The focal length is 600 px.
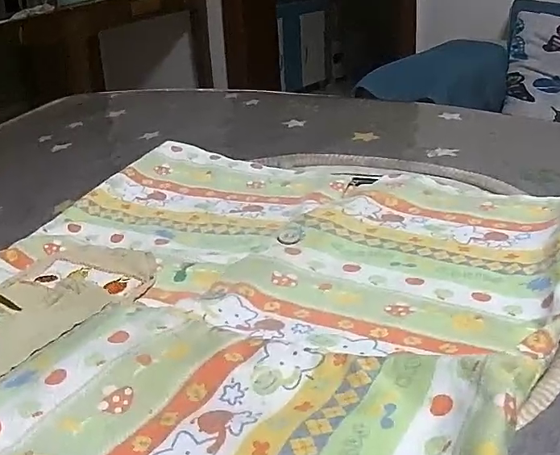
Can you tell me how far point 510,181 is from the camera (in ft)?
1.306

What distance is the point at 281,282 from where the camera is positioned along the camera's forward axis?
0.297 metres

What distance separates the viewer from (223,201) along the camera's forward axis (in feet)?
1.336

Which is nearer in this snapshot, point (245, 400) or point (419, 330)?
point (245, 400)

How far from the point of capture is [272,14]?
2.696 meters

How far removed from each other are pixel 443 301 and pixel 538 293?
0.047m

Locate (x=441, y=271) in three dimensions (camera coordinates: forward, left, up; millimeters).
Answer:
(298, -82, -21)

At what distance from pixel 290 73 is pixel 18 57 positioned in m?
1.765

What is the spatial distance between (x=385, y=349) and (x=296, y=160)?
248 mm

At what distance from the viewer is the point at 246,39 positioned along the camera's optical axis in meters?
2.571

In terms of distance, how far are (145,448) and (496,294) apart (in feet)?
0.584

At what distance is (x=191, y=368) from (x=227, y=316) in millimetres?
52

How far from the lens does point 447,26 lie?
2025mm

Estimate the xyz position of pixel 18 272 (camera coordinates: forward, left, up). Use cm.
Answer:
(33.0, 15.4, -2.0)

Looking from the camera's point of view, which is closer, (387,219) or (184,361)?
(184,361)

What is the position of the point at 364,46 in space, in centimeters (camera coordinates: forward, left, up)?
(387.3, -52.6, 122.4)

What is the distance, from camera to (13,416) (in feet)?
0.639

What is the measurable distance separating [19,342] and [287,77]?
3193 mm

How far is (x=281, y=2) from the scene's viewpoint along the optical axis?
3087 millimetres

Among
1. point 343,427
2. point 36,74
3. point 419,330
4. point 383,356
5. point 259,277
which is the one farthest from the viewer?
point 36,74

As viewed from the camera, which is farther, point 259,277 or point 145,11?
point 145,11

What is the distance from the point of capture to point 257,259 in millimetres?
315

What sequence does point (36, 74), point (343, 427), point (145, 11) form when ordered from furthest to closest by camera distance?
point (36, 74) > point (145, 11) > point (343, 427)
